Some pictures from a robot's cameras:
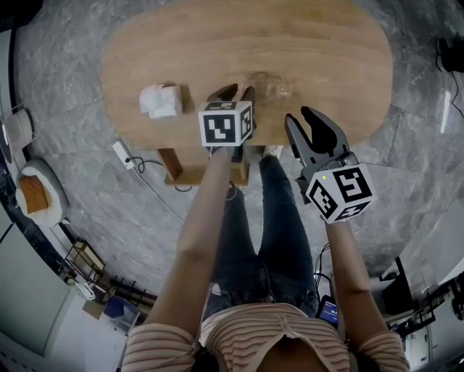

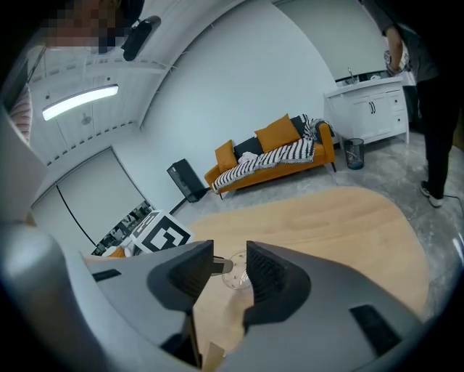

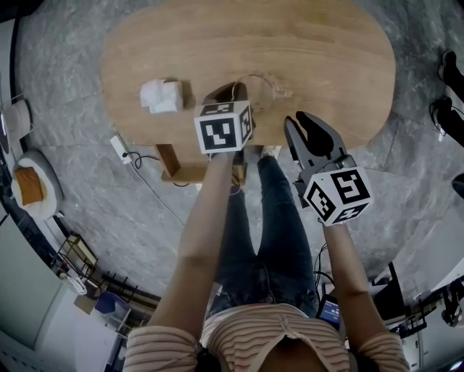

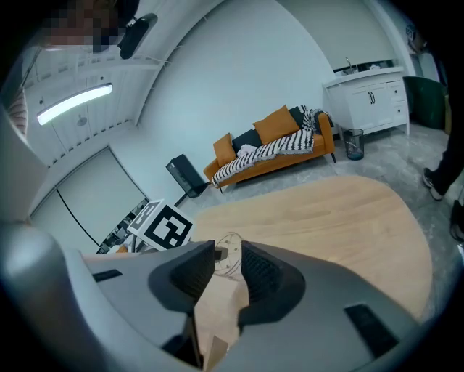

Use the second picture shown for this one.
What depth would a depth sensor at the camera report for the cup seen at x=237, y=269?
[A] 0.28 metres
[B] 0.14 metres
[A]

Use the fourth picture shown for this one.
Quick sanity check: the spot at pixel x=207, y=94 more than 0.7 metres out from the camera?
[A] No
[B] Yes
[B]

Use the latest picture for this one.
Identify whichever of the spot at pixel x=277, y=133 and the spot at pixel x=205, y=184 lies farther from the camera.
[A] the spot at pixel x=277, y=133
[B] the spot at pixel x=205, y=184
[B]

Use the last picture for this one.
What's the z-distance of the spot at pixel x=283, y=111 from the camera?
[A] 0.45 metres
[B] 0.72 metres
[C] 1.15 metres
[C]

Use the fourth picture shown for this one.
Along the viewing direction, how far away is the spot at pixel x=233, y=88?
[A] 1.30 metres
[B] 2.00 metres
[A]

